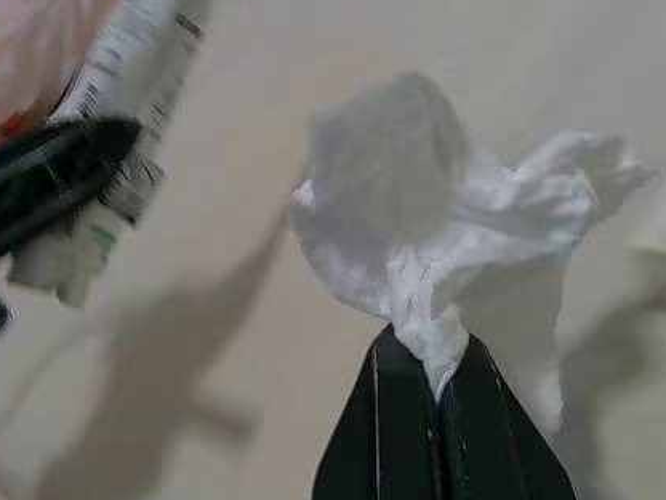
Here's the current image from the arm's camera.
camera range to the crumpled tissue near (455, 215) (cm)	10
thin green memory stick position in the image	not in this picture
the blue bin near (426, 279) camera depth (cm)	not in the image
